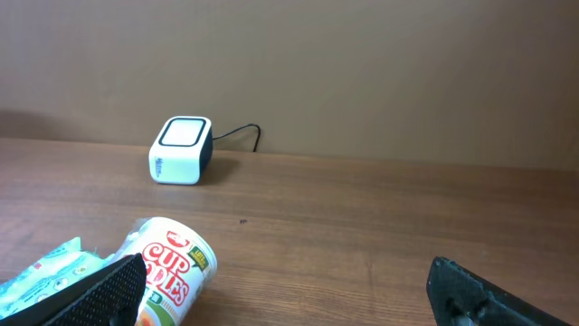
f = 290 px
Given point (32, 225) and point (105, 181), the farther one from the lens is point (105, 181).
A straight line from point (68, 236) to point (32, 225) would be 0.070 m long.
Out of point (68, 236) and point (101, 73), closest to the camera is point (68, 236).
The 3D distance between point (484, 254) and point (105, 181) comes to 0.598 m.
